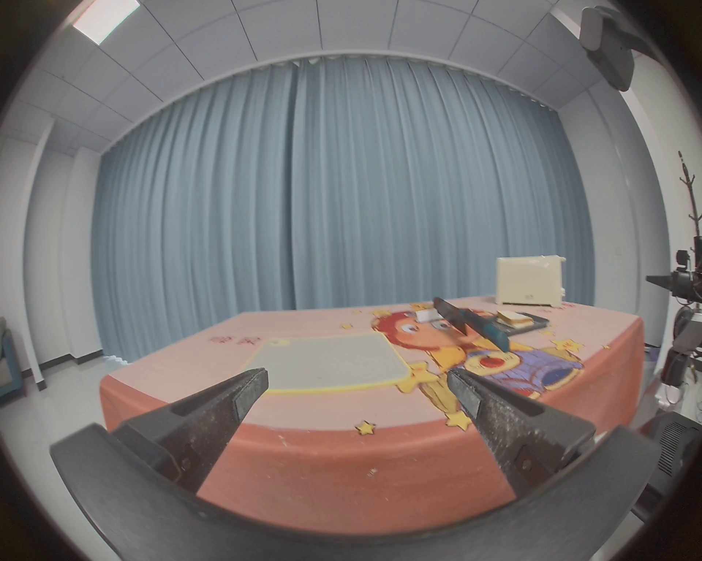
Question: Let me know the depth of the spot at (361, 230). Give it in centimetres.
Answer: around 119.1 cm

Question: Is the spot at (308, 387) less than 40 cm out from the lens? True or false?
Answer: true

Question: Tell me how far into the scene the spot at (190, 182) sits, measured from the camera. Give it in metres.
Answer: around 1.137 m

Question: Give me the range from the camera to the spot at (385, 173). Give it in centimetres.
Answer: around 116.7 cm

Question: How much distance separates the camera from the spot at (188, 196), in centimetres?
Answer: around 115.1 cm

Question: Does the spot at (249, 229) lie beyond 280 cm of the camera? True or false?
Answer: false

